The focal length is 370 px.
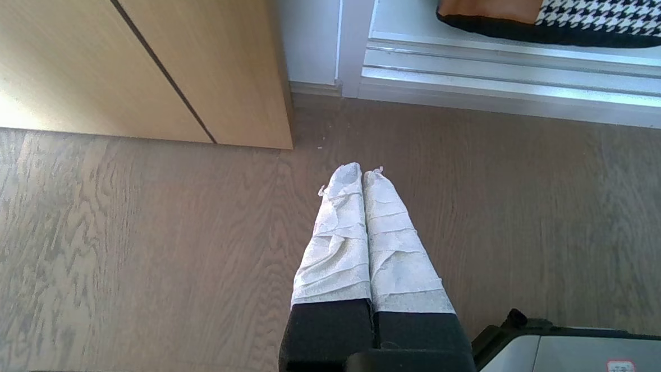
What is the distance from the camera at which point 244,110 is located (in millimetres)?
590

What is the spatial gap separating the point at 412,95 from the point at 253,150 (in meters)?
0.35

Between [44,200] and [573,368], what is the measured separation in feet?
3.00

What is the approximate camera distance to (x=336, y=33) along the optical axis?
23.28 inches

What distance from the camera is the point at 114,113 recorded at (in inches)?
24.78

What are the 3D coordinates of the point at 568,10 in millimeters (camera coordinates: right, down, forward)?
(424, -312, 662)

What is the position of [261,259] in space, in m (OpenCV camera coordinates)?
(-0.133, 0.140, 0.697)

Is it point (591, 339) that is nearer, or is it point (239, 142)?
point (591, 339)

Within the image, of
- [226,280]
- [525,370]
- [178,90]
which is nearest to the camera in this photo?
[525,370]

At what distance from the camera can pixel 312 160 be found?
75.7 centimetres

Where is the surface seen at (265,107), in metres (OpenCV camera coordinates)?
(-0.102, -0.123, 0.577)

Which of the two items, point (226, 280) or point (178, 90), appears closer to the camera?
point (178, 90)

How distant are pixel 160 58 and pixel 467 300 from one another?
0.65m

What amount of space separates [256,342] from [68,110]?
52.8cm

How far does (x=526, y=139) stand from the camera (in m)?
0.79

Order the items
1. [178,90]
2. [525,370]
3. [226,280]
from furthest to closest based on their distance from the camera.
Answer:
[226,280] → [178,90] → [525,370]

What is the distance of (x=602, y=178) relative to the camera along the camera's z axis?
773 millimetres

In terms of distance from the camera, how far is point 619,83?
2.474 ft

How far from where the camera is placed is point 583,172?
77.4 cm

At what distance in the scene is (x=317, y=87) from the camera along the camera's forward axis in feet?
2.40

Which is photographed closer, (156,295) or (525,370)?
(525,370)

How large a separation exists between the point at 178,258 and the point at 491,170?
65.2 centimetres

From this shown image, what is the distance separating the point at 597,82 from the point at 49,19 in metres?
0.93
